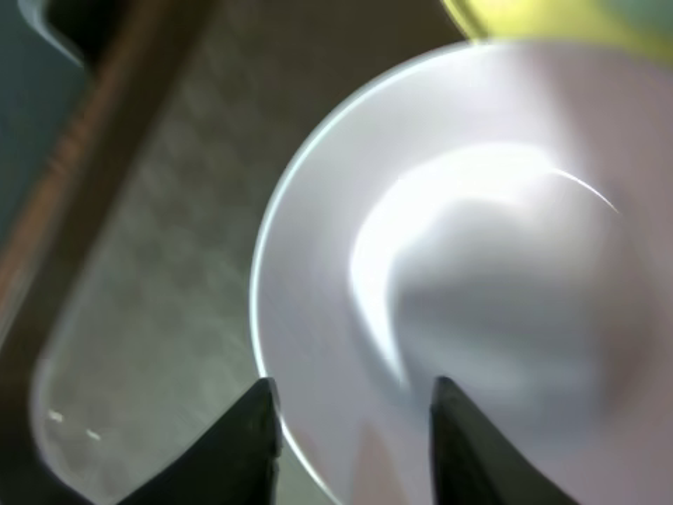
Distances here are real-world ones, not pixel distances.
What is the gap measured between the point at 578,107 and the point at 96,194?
0.163 m

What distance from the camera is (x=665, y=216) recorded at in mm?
110

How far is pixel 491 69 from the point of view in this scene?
4.08 inches

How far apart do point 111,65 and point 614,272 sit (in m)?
0.189

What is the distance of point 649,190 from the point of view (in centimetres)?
11.1

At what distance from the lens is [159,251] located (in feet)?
0.552

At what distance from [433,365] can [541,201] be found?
0.055 meters

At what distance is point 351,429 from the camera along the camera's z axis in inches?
4.53

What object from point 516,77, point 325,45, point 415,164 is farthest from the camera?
point 325,45

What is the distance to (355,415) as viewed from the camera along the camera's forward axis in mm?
118

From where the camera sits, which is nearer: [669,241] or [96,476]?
[669,241]

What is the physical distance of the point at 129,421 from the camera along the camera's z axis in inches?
6.56

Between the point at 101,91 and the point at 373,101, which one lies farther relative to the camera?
the point at 101,91

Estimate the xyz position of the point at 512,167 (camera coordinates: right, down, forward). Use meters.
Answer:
(0.049, -0.024, 0.125)

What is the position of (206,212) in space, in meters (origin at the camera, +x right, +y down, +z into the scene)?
(-0.047, -0.015, 0.166)

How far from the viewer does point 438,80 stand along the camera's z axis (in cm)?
10.6

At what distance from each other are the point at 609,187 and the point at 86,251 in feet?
0.574

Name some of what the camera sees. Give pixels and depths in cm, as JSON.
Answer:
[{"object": "brown serving tray", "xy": [140, 279], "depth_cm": 16.9}, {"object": "white bowl", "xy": [494, 267], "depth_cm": 12.8}]
